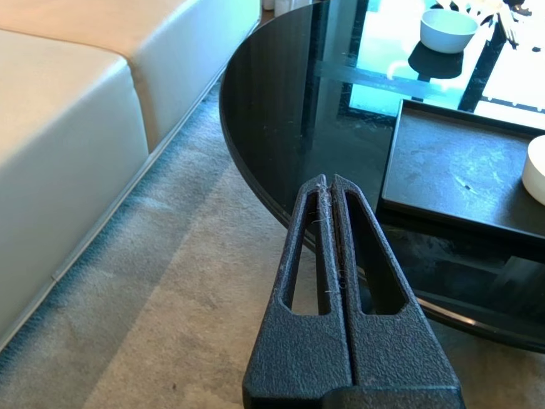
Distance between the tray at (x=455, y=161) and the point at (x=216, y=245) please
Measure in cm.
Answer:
Roughly 62.9cm.
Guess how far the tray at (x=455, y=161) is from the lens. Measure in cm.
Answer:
57.2cm or so.
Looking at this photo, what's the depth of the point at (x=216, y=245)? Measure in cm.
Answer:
Estimated at 102.6cm.
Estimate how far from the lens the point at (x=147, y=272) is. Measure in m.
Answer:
0.963m or so.
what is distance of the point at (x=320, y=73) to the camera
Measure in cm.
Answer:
I'd say 73.5cm.
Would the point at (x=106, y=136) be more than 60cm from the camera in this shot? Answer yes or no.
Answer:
yes
